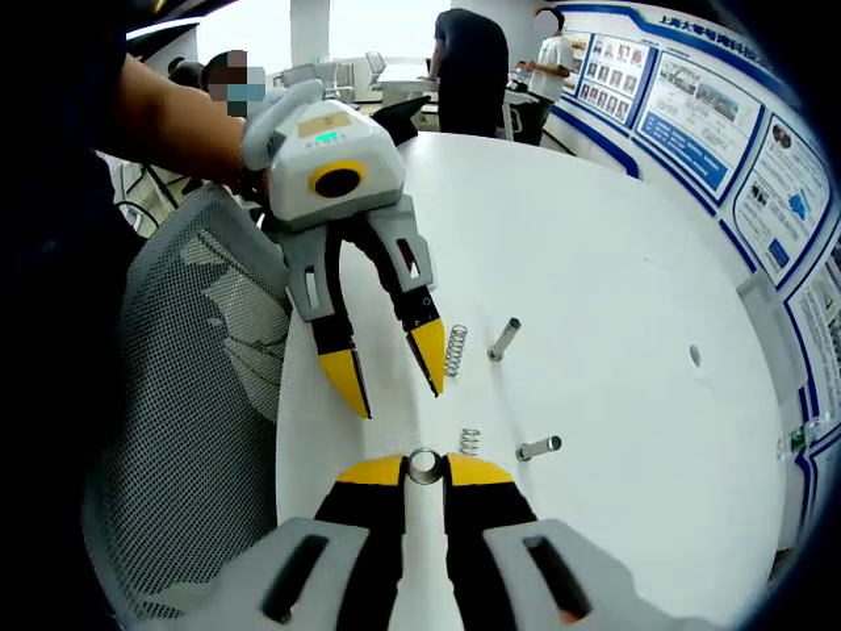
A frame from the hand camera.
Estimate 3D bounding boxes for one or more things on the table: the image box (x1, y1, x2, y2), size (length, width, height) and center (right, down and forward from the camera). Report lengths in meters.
- metal pin: [515, 436, 562, 461]; [0.014, 0.010, 0.058]; [0.093, 0.108, 0.191] m

